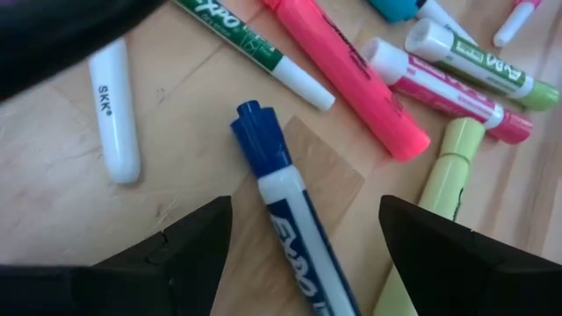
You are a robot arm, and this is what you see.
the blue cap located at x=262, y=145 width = 0.6 inches
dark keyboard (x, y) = Dark keyboard not visible
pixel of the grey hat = Not in the image
